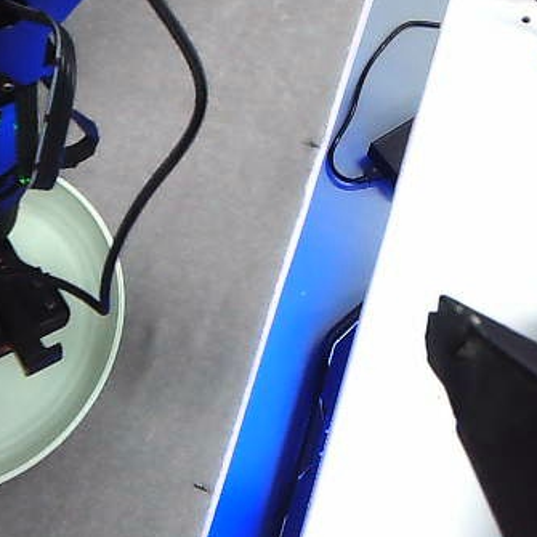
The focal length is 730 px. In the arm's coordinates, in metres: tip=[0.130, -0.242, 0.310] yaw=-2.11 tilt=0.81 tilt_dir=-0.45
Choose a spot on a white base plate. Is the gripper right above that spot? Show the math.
White base plate: pixel (21, 415)
Going straight down, the gripper lands at: (258, 460)
Gap right in the picture ≈ -0.136 m
Gap up in the picture ≈ 0.025 m
Picture right, in the arm's axes = (cos(yaw), sin(yaw)) = (cos(-2.11), sin(-2.11)) = (-0.513, -0.858)
Picture up, in the arm's axes = (-sin(yaw), cos(yaw)) = (0.858, -0.513)
Move = gap right × picture right + gap up × picture up = -0.136 × (-0.513, -0.858) + 0.025 × (0.858, -0.513) = (0.091, 0.104) m
New position = tip + move = (0.130, -0.242) + (0.091, 0.104) = (0.221, -0.138) m
Length of the move = √(0.091² + 0.104²) = 0.138 m
Lined up (within 0.02 m)? 0.138 ≥ 0.02, so no
